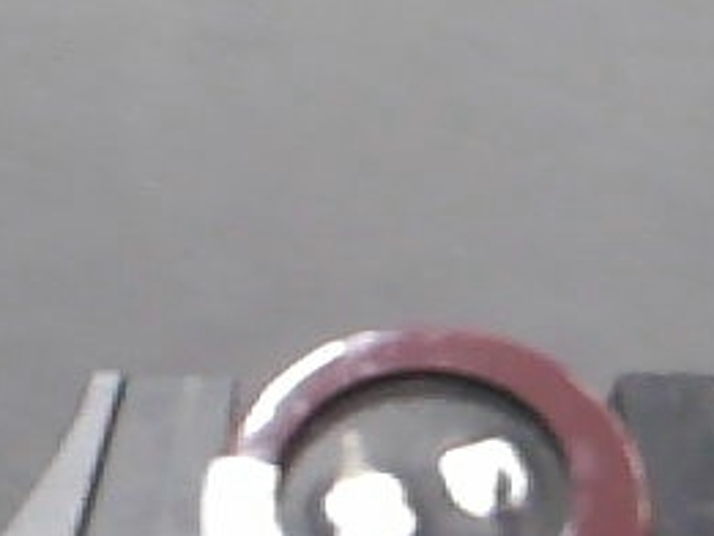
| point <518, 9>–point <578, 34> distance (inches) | 2 |
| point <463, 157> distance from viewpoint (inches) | 28 |
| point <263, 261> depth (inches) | 26 |
